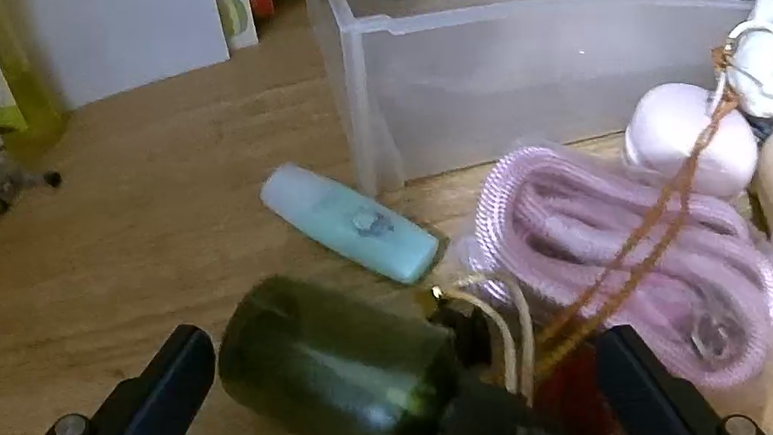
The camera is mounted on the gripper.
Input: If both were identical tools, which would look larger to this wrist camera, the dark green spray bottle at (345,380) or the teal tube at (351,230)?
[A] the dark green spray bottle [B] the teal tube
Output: [A]
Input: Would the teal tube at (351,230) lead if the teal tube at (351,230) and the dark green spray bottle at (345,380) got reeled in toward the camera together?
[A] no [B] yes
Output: [A]
